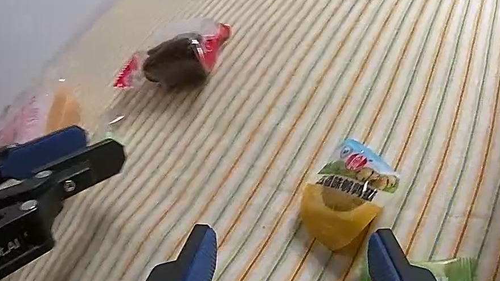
Q1. The yellow quail-egg pouch is fixed in place; which horizontal direction should the green packet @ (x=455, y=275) be shifted to reach it?
A. left
B. right
A1. A. left

Q2. Assuming the green packet stays put, should the yellow quail-egg pouch be carried down or up in the picture to reach it?
A. up
B. down
A2. B. down

Q3. Is the yellow quail-egg pouch too wide for gripper fingers that max out at 0.02 meters?
A. Yes
B. No
A3. A. Yes

